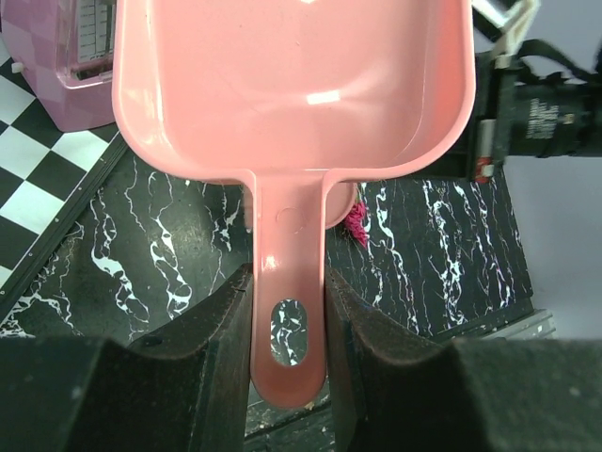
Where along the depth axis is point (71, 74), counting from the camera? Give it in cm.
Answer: around 29.1 centimetres
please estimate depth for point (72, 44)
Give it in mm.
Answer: around 271 millimetres
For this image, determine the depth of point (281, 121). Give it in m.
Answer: around 0.163 metres
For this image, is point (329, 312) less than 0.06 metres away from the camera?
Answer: no
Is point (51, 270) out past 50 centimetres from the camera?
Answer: no
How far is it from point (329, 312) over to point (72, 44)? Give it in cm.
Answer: around 29.4 centimetres
